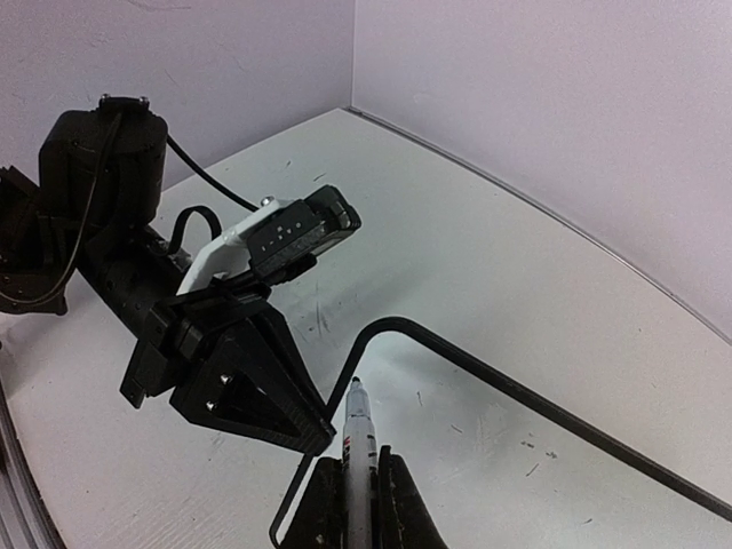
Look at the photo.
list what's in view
A black robot arm with a camera on a white bracket, a marker held in gripper fingers, a bent black rod or tube, and some cables.
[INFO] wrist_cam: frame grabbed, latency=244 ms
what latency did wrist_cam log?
It logged a latency of 244 ms.
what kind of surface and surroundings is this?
A scuffed white tabletop with plain pale walls around it.
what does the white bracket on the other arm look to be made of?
Probably white plastic
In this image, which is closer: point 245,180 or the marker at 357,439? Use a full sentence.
In the comparison between point 245,180 and the marker at 357,439, the closer to the camera is the marker at 357,439.
